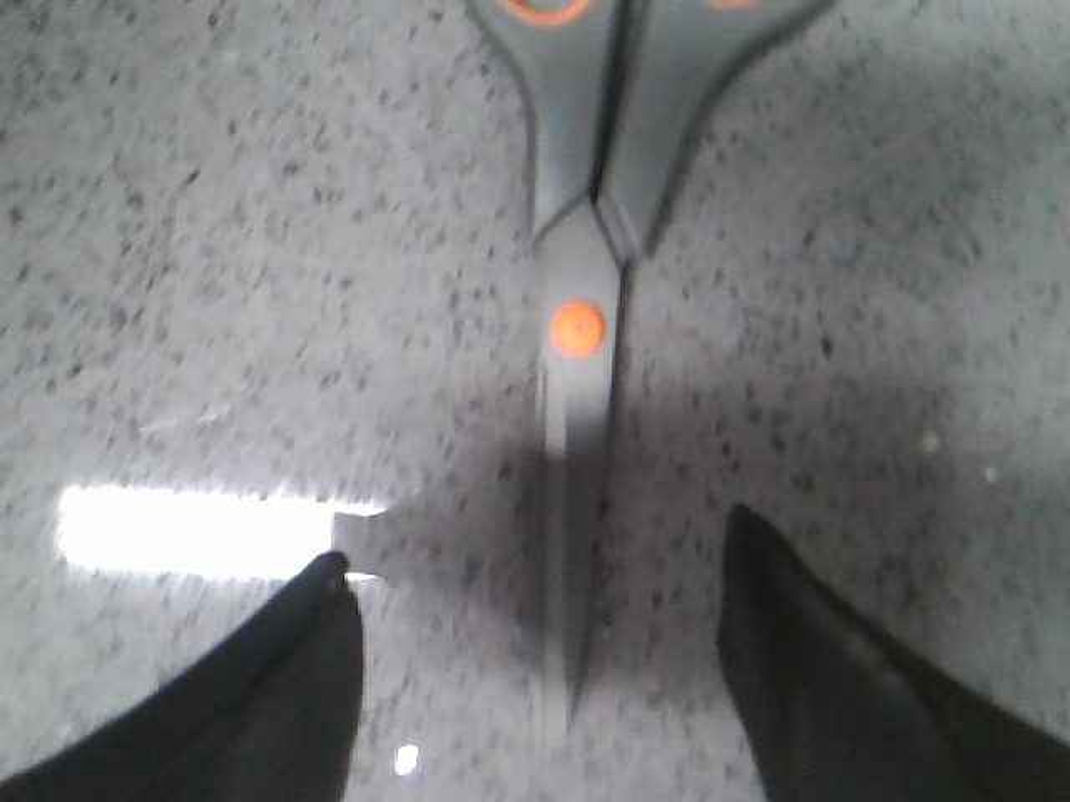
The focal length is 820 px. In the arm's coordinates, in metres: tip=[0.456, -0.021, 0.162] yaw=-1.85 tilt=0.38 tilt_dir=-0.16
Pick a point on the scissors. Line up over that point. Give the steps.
Scissors: pixel (619, 76)
Where the gripper would land: (560, 549)
Error right in the image ≈ 0.013 m
Error up in the image ≈ 0.091 m
Image right, in the arm's axes = (cos(yaw), sin(yaw)) = (cos(-1.85), sin(-1.85)) = (-0.276, -0.961)
Image up, in the arm's axes = (-sin(yaw), cos(yaw)) = (0.961, -0.276)
Move = error right × image right + error up × image up = 0.013 × (-0.276, -0.961) + 0.091 × (0.961, -0.276) = (0.084, -0.038) m
Target = tip + move = (0.456, -0.021) + (0.084, -0.038) = (0.540, -0.059) m
Distance to move = √(0.084² + (-0.038)²) = 0.092 m
Lined up before moving (within 0.02 m)? 0.092 ≥ 0.02, so no
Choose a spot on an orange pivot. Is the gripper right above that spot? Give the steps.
Orange pivot: pixel (577, 326)
Where the gripper would land: (560, 549)
Error right in the image ≈ 0.004 m
Error up in the image ≈ 0.043 m
Image right, in the arm's axes = (cos(yaw), sin(yaw)) = (cos(-1.85), sin(-1.85)) = (-0.276, -0.961)
Image up, in the arm's axes = (-sin(yaw), cos(yaw)) = (0.961, -0.276)
Move = error right × image right + error up × image up = 0.004 × (-0.276, -0.961) + 0.043 × (0.961, -0.276) = (0.040, -0.016) m
Target = tip + move = (0.456, -0.021) + (0.040, -0.016) = (0.496, -0.037) m
Distance to move = √(0.040² + (-0.016)²) = 0.043 m
Lined up (within 0.02 m)? 0.043 ≥ 0.02, so no
